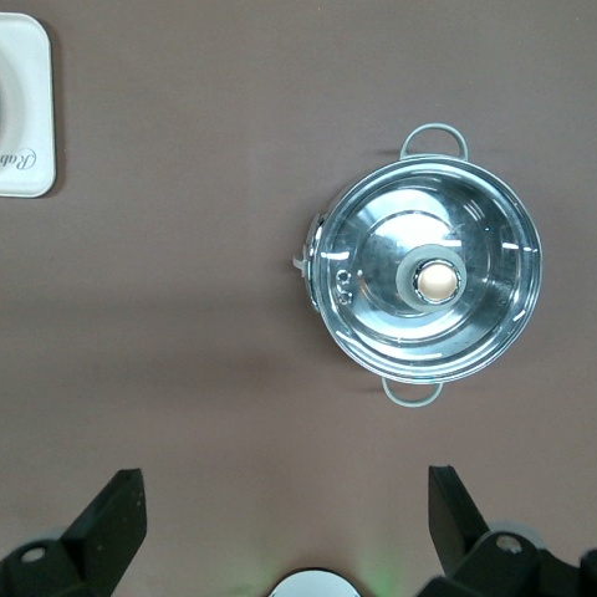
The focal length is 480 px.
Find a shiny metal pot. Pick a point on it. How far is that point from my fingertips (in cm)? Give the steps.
Where the fingertips would meet: at (287, 475), depth: about 16.4 cm
Shiny metal pot: at (419, 264), depth: about 46.3 cm
Ahead = object depth - fingertip depth = 46.3 - 16.4 = 29.9 cm
Right of the fingertips: about 10.8 cm
Down from the fingertips: about -9.5 cm
Total distance = sqrt(ahead^2 + right^2 + down^2) = sqrt(29.9^2 + 10.8^2 + (-9.5)^2) = 33.2 cm
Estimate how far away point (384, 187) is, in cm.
50.7
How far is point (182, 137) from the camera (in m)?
0.615
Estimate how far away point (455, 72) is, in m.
0.595
